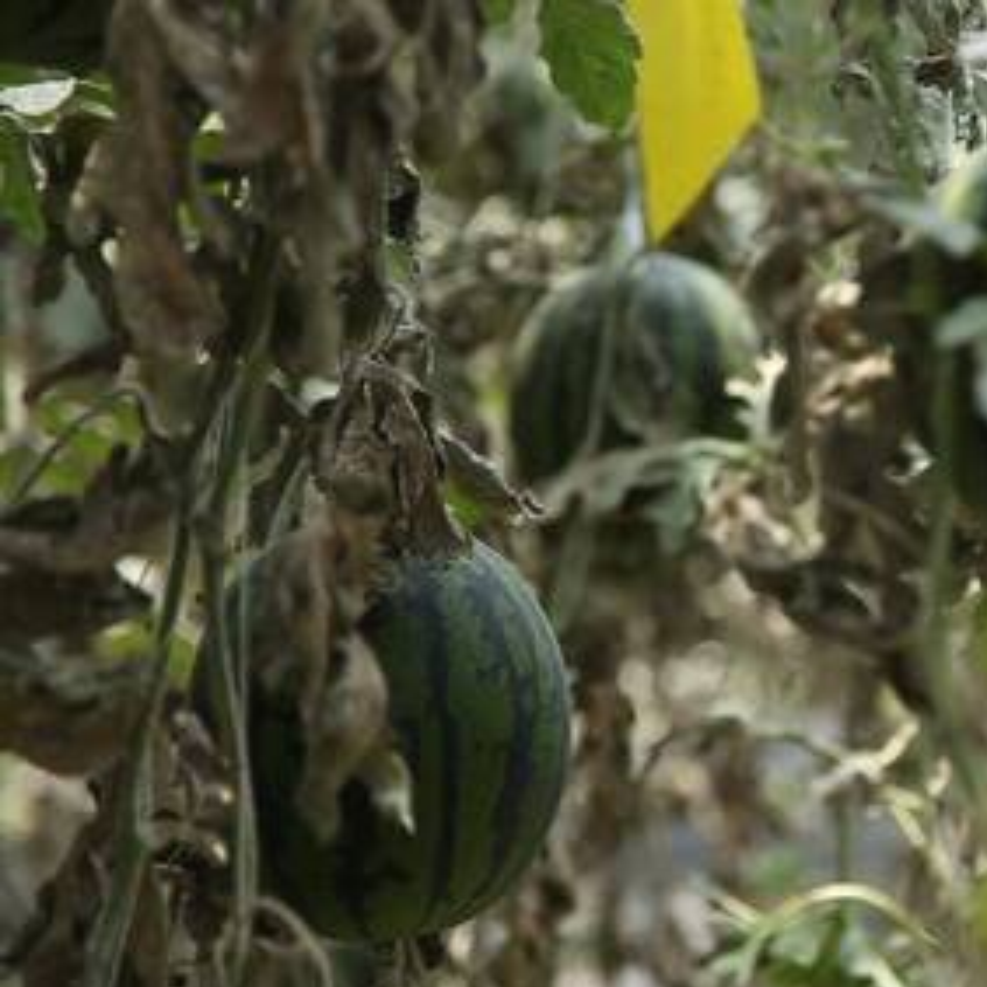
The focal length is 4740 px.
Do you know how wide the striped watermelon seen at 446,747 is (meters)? 0.18 meters.
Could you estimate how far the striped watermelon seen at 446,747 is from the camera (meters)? 2.56 meters.
